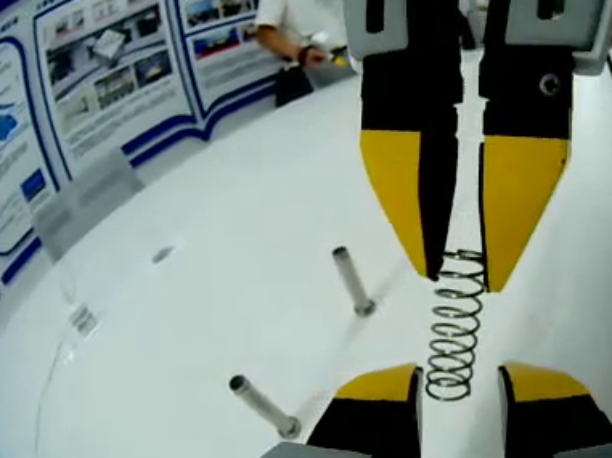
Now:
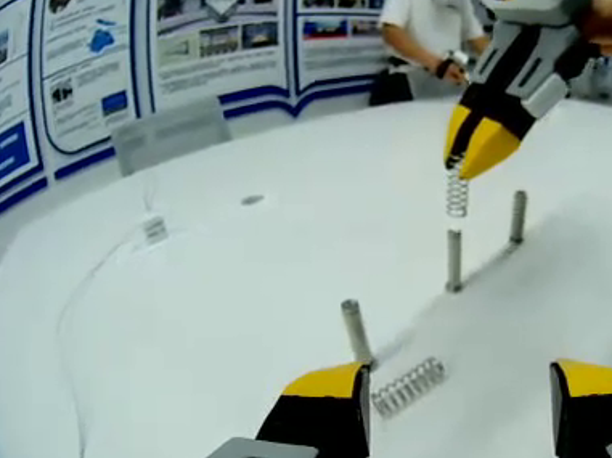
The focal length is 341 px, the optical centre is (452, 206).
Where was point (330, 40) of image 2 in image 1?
[223, 53]
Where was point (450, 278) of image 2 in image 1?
[357, 301]
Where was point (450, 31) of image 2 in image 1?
[332, 12]
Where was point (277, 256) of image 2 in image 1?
[190, 316]
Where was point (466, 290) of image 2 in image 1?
[381, 306]
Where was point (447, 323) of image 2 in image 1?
[367, 356]
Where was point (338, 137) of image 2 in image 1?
[239, 154]
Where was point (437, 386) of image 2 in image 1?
hidden
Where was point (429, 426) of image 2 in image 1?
out of view
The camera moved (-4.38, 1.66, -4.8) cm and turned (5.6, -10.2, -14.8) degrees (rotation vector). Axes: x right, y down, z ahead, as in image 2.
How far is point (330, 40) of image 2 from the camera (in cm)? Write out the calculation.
Same point in image 1: (223, 53)
Lens distortion: too large to triangulate
Depth by eye ≈ 215.0 cm
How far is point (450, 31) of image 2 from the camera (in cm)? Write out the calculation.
Same point in image 1: (332, 12)
Lens distortion: too large to triangulate
Depth by eye ≈ 143.6 cm
